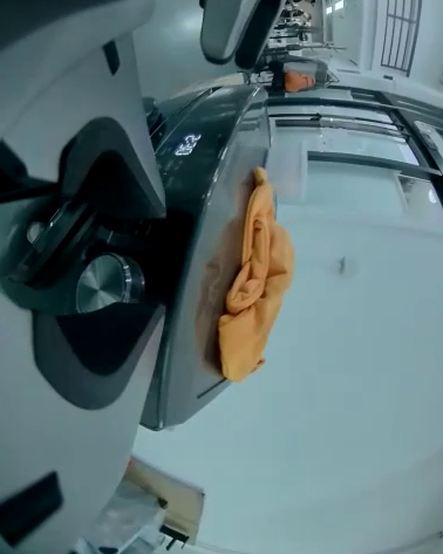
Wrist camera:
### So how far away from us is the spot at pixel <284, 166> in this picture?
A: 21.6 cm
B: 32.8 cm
B

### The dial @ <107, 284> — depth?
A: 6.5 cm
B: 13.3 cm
B

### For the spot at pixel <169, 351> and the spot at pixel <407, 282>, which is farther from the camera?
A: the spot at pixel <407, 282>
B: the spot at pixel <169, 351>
A

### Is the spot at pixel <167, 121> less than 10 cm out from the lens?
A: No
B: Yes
A

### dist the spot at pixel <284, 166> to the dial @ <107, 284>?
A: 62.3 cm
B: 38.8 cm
B

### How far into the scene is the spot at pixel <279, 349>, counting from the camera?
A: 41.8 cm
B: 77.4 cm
B

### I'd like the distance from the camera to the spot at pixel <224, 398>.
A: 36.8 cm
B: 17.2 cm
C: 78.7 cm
C

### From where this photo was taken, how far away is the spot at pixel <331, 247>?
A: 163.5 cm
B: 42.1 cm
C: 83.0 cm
C

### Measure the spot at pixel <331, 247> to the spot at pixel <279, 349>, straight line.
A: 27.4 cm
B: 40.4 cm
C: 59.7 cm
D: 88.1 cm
C

